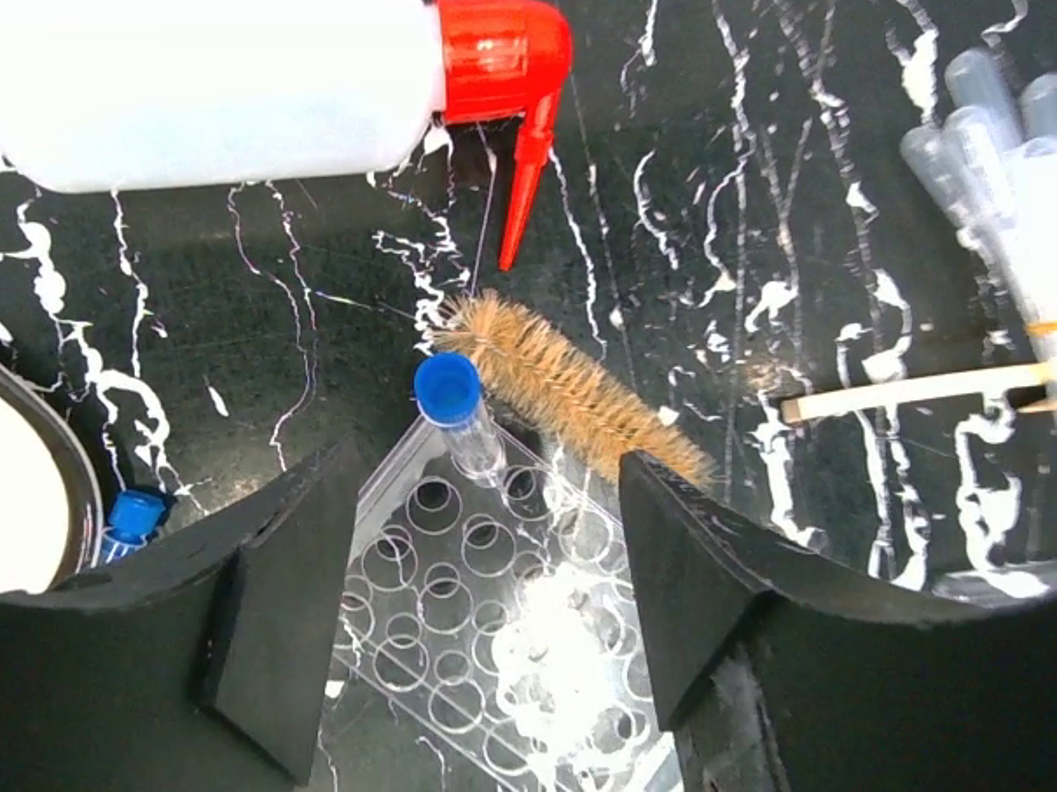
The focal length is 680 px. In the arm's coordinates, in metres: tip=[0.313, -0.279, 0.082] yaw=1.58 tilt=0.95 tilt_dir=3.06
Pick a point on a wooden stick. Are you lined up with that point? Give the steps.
Wooden stick: pixel (996, 380)
Going straight down, the gripper lands at: (471, 458)
Error right in the picture ≈ 0.174 m
Error up in the picture ≈ 0.026 m
Picture right, in the arm's axes = (cos(yaw), sin(yaw)) = (cos(1.58), sin(1.58)) = (-0.009, 1.000)
Picture up, in the arm's axes = (-sin(yaw), cos(yaw)) = (-1.000, -0.009)
Move = error right × picture right + error up × picture up = 0.174 × (-0.009, 1.000) + 0.026 × (-1.000, -0.009) = (-0.028, 0.174) m
Target = tip + move = (0.313, -0.279) + (-0.028, 0.174) = (0.285, -0.105) m
Length of the move = √((-0.028)² + 0.174²) = 0.176 m
Lined up (within 0.02 m)? 0.176 ≥ 0.02, so no
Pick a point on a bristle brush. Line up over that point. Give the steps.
Bristle brush: pixel (530, 364)
Going straight down, the gripper lands at: (471, 458)
Error right in the picture ≈ 0.016 m
Error up in the picture ≈ 0.028 m
Picture right, in the arm's axes = (cos(yaw), sin(yaw)) = (cos(1.58), sin(1.58)) = (-0.009, 1.000)
Picture up, in the arm's axes = (-sin(yaw), cos(yaw)) = (-1.000, -0.009)
Move = error right × picture right + error up × picture up = 0.016 × (-0.009, 1.000) + 0.028 × (-1.000, -0.009) = (-0.028, 0.016) m
Target = tip + move = (0.313, -0.279) + (-0.028, 0.016) = (0.285, -0.263) m
Length of the move = √((-0.028)² + 0.016²) = 0.032 m
Lined up before the move (within 0.02 m)? 0.032 ≥ 0.02, so no
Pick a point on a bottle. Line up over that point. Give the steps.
Bottle: pixel (123, 70)
Going straight down, the gripper lands at: (471, 458)
Error right in the picture ≈ -0.088 m
Error up in the picture ≈ 0.093 m
Picture right, in the arm's axes = (cos(yaw), sin(yaw)) = (cos(1.58), sin(1.58)) = (-0.009, 1.000)
Picture up, in the arm's axes = (-sin(yaw), cos(yaw)) = (-1.000, -0.009)
Move = error right × picture right + error up × picture up = -0.088 × (-0.009, 1.000) + 0.093 × (-1.000, -0.009) = (-0.092, -0.089) m
Target = tip + move = (0.313, -0.279) + (-0.092, -0.089) = (0.221, -0.368) m
Length of the move = √((-0.092)² + (-0.089)²) = 0.128 m
Lined up before the move (within 0.02 m)? 0.128 ≥ 0.02, so no
